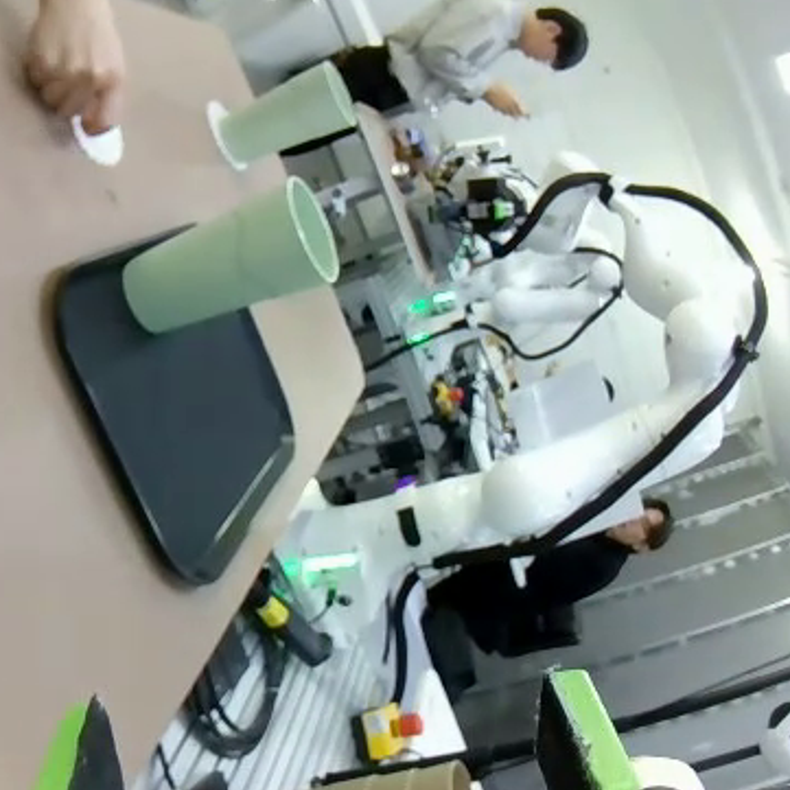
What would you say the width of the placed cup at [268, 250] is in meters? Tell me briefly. The breadth of the placed cup at [268, 250] is about 0.071 m.
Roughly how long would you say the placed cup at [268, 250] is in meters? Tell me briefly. The longest side of the placed cup at [268, 250] is approximately 0.173 m.
